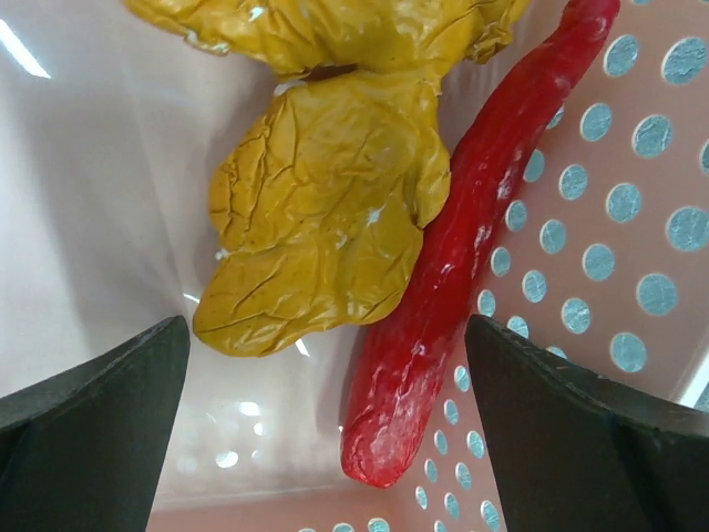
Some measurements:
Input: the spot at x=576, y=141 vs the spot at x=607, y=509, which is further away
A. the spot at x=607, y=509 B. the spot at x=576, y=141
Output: B
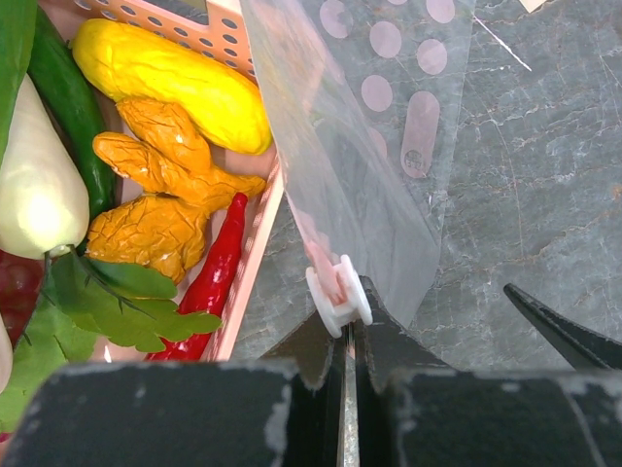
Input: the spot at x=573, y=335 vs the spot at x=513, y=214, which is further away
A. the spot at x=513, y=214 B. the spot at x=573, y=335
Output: A
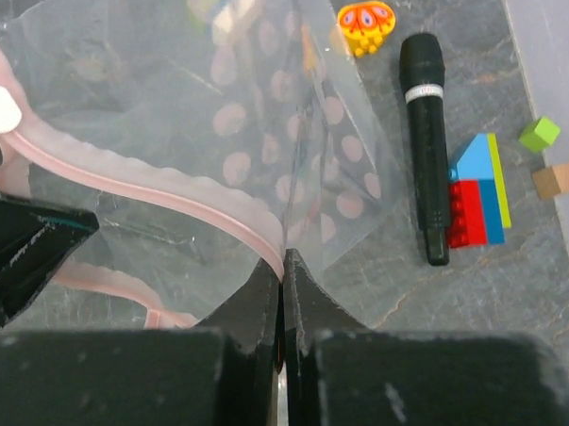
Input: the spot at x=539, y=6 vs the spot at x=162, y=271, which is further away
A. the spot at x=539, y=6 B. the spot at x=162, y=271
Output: A
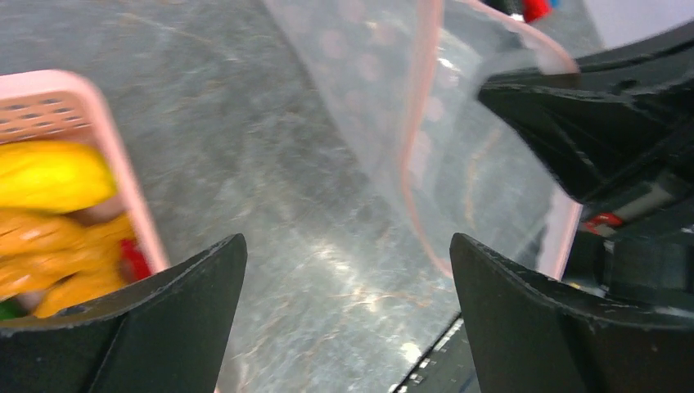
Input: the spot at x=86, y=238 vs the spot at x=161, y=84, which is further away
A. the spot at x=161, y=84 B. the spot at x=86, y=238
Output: A
